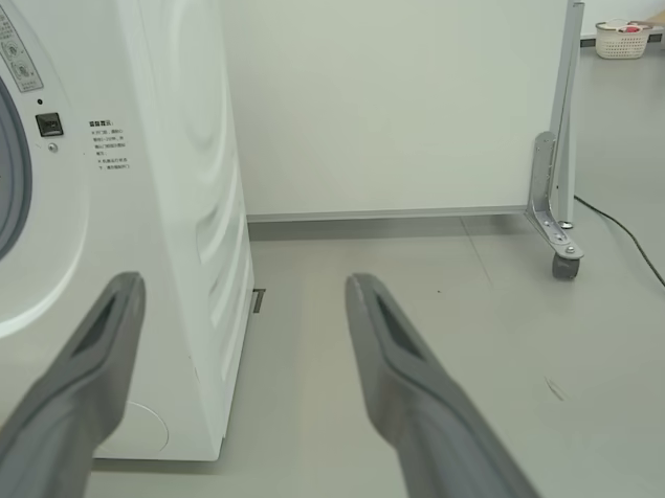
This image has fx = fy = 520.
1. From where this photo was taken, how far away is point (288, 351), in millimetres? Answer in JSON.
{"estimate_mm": 840}
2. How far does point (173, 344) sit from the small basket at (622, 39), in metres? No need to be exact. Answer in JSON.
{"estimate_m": 2.82}
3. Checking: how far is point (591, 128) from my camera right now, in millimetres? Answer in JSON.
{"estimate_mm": 1764}
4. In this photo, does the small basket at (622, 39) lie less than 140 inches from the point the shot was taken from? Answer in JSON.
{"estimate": true}
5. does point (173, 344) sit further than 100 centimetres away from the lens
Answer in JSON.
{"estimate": false}
